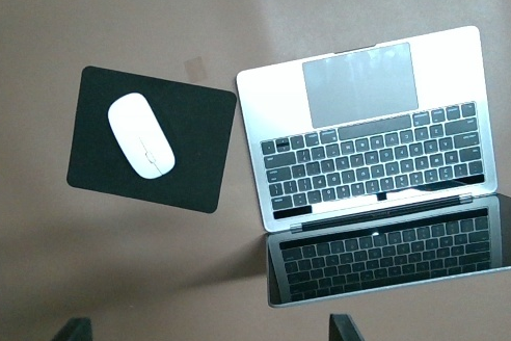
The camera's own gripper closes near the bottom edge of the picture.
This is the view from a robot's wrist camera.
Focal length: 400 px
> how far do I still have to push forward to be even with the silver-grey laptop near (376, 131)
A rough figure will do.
35 centimetres.
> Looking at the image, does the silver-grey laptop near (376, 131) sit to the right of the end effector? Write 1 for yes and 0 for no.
1
